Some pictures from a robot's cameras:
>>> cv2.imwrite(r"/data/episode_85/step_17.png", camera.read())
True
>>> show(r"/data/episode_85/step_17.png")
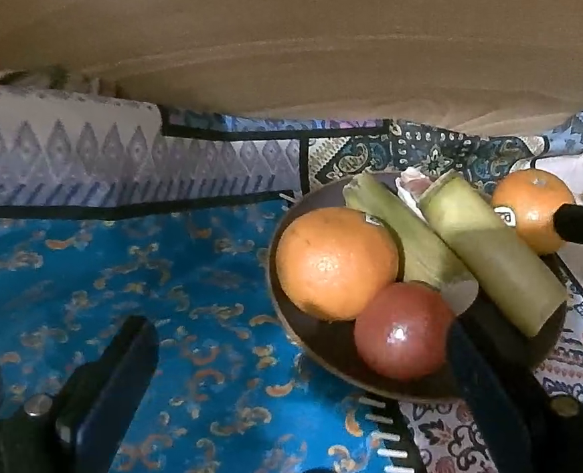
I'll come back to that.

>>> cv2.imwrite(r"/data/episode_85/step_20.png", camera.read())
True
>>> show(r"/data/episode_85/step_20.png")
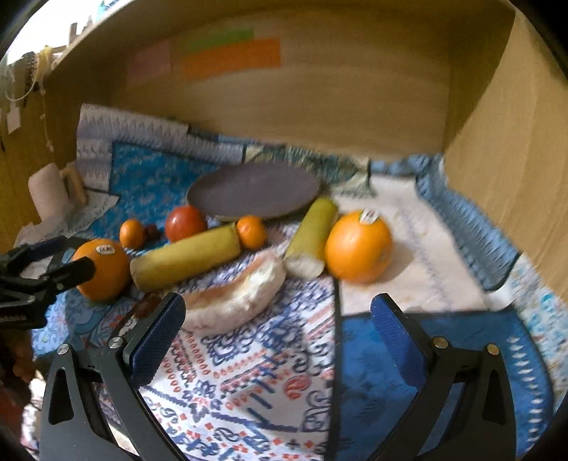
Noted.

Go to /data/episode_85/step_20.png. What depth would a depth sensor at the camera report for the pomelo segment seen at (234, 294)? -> 0.152 meters
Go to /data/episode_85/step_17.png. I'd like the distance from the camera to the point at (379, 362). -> 0.184 meters
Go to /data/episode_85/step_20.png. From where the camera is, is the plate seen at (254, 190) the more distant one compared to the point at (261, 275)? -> Yes
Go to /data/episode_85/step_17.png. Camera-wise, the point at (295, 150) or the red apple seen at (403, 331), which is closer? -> The red apple seen at (403, 331)
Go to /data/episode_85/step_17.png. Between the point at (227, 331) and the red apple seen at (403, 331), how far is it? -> 0.099 meters
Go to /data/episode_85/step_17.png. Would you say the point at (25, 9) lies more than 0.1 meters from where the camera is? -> Yes
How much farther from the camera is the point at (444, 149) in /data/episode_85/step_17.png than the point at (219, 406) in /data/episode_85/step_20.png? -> 0.233 meters
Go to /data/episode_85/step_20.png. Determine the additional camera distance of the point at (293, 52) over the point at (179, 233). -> 0.075 meters
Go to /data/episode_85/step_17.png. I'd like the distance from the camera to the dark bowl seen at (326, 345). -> 0.210 meters
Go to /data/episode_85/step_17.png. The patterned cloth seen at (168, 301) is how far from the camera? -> 0.245 meters
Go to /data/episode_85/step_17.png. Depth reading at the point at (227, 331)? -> 0.228 meters
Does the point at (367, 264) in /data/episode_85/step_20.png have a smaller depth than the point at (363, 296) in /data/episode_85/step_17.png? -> Yes
